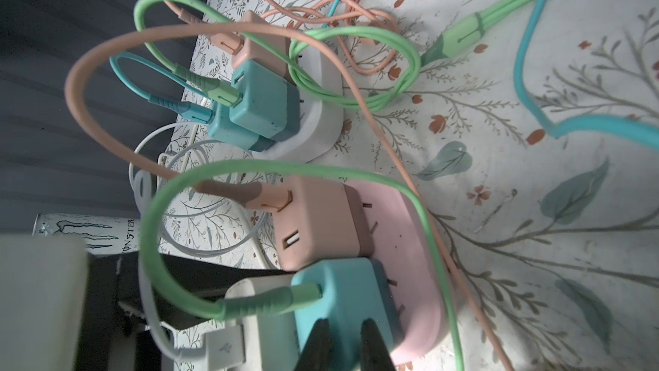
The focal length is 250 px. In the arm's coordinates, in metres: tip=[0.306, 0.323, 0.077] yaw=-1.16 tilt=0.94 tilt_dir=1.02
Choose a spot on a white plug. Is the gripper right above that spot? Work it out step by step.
White plug: pixel (256, 359)
Going straight down, the gripper lands at: (344, 333)
Gap right in the picture ≈ -0.028 m
Gap up in the picture ≈ -0.010 m
Picture right, in the arm's axes = (cos(yaw), sin(yaw)) = (cos(-1.16), sin(-1.16)) = (0.399, -0.917)
Picture up, in the arm's axes = (-sin(yaw), cos(yaw)) = (0.917, 0.399)
Move = gap right × picture right + gap up × picture up = -0.028 × (0.399, -0.917) + (-0.010) × (0.917, 0.399) = (-0.020, 0.022) m
New position = tip + move = (0.306, 0.323) + (-0.020, 0.022) = (0.286, 0.345) m
Length of the move = √((-0.020)² + 0.022²) = 0.030 m
Lined up (within 0.02 m)? 0.030 ≥ 0.02, so no
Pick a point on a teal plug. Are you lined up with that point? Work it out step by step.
Teal plug: pixel (342, 292)
Going straight down, the gripper lands at: (344, 333)
Gap right in the picture ≈ -0.001 m
Gap up in the picture ≈ 0.013 m
Picture right, in the arm's axes = (cos(yaw), sin(yaw)) = (cos(-1.16), sin(-1.16)) = (0.399, -0.917)
Picture up, in the arm's axes = (-sin(yaw), cos(yaw)) = (0.917, 0.399)
Move = gap right × picture right + gap up × picture up = -0.001 × (0.399, -0.917) + 0.013 × (0.917, 0.399) = (0.012, 0.006) m
New position = tip + move = (0.306, 0.323) + (0.012, 0.006) = (0.318, 0.329) m
Length of the move = √(0.012² + 0.006²) = 0.013 m
Lined up (within 0.02 m)? 0.013 < 0.02, so yes
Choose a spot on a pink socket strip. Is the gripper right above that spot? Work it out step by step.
Pink socket strip: pixel (413, 266)
Going straight down, the gripper lands at: (344, 333)
Gap right in the picture ≈ 0.012 m
Gap up in the picture ≈ 0.022 m
Picture right, in the arm's axes = (cos(yaw), sin(yaw)) = (cos(-1.16), sin(-1.16)) = (0.399, -0.917)
Picture up, in the arm's axes = (-sin(yaw), cos(yaw)) = (0.917, 0.399)
Move = gap right × picture right + gap up × picture up = 0.012 × (0.399, -0.917) + 0.022 × (0.917, 0.399) = (0.025, -0.002) m
New position = tip + move = (0.306, 0.323) + (0.025, -0.002) = (0.331, 0.321) m
Length of the move = √(0.025² + (-0.002)²) = 0.025 m
Lined up (within 0.02 m)? 0.025 ≥ 0.02, so no
